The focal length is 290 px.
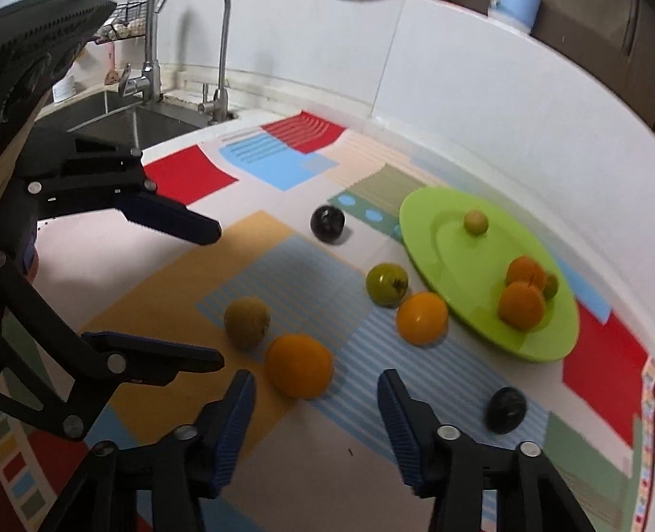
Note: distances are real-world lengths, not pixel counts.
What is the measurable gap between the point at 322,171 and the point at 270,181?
6.4cm

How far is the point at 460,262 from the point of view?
247 mm

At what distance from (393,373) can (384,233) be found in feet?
0.549

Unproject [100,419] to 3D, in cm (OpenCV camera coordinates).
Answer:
(-12.1, 7.8, 10.5)

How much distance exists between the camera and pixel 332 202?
0.902 ft

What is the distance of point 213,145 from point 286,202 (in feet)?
0.423

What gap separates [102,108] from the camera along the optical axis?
51.4cm

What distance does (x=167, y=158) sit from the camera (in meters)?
0.263

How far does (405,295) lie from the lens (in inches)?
8.28

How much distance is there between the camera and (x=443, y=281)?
20.7cm

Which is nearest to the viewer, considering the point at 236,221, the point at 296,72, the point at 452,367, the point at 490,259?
the point at 452,367

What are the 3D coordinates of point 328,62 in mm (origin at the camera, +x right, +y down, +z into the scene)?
(5, -308, 364)

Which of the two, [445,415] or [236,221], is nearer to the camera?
[445,415]

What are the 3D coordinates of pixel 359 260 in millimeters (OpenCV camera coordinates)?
(25, -4, 226)

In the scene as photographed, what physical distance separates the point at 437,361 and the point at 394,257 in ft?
0.306

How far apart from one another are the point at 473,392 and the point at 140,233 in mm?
273

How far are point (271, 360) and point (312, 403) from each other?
3.3 centimetres

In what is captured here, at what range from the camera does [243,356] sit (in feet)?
0.500

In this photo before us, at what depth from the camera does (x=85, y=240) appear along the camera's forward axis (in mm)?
184

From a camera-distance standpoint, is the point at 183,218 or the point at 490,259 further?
the point at 490,259

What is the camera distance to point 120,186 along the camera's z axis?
4.36 inches

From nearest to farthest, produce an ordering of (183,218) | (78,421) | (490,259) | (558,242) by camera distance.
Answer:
(78,421) < (183,218) < (490,259) < (558,242)

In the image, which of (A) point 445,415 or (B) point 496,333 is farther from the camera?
(B) point 496,333
